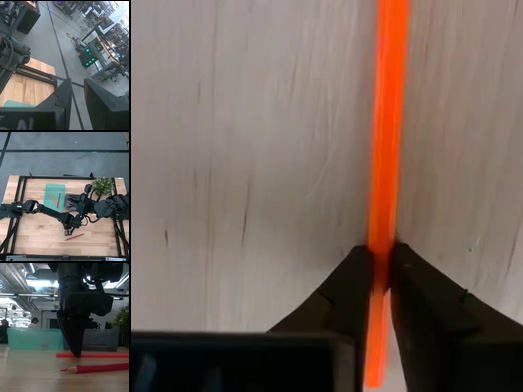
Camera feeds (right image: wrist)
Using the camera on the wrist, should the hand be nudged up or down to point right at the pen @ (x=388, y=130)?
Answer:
Up
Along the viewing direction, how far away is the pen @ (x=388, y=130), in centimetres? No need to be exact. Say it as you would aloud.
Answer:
Nine centimetres
